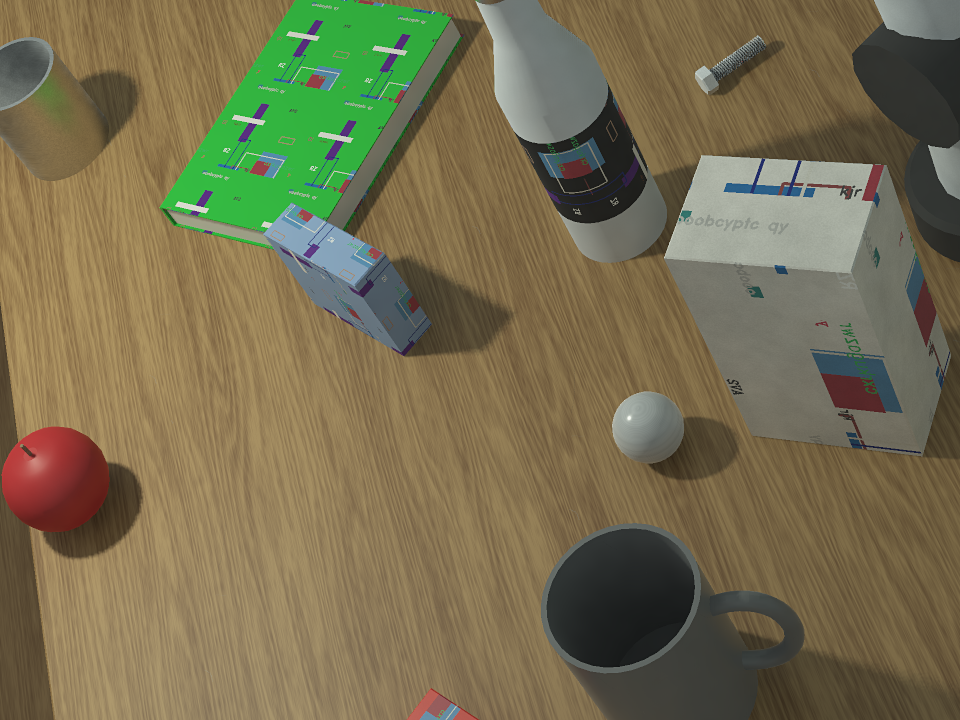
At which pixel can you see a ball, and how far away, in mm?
(648, 427), 1135 mm

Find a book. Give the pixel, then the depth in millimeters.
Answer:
(313, 117), 1395 millimeters

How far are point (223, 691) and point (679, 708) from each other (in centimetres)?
29.9

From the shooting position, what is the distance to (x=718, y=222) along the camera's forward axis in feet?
3.355

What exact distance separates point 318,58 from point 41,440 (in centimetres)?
34.0

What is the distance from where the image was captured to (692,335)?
1.205 meters

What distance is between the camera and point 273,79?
1.431 m

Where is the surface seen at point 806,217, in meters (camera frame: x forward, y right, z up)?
(1.004, 0.157, 0.069)

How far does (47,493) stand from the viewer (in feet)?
4.106

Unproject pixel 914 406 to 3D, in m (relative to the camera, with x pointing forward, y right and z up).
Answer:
(1.083, 0.226, -0.024)

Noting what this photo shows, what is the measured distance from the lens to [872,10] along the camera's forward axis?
1294 mm

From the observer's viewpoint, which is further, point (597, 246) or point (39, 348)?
point (39, 348)

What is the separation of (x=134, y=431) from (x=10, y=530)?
117.7cm

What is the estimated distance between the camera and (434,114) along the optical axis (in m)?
1.385

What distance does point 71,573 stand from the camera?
1.276m

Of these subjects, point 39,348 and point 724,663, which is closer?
point 724,663

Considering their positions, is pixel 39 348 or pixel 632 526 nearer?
pixel 632 526

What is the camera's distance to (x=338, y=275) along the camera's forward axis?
1228 mm

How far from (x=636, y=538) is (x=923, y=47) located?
0.284m
